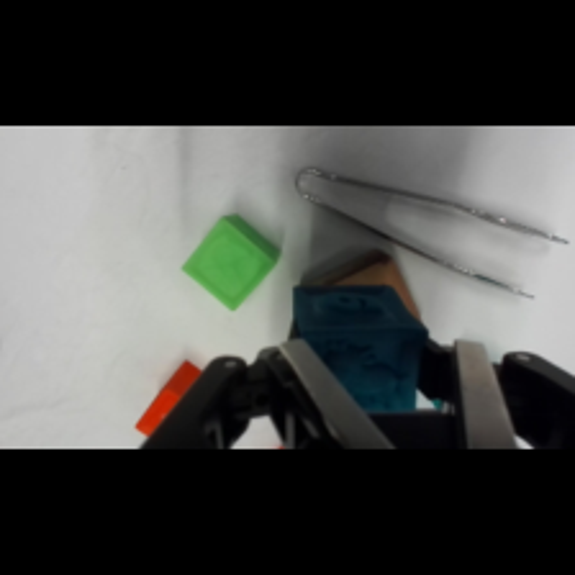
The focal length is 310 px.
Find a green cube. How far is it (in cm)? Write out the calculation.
Position in the image: (234, 257)
Endpoints: (207, 240), (258, 282)
Span in the image = √((258 - 207)² + (282 - 240)²) = 66 px
True span ≈ 5.2 cm
Distance = focal length · true span / span in the image = 310 · 5.2 / 66 = 24.4 cm
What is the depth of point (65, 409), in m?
0.345
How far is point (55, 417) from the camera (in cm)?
34.8
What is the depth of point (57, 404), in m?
0.344
